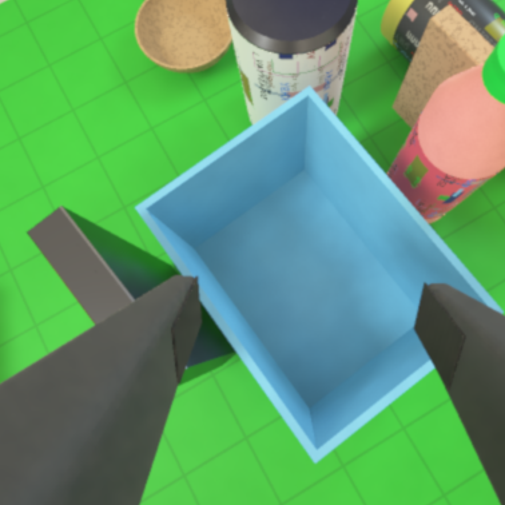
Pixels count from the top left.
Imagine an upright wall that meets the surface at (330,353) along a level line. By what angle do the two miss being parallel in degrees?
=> 90
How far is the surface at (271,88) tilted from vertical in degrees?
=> 0
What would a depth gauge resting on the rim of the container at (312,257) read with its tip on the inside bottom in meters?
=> 0.094
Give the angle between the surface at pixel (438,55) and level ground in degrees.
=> 90
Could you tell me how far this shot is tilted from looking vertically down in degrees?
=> 14
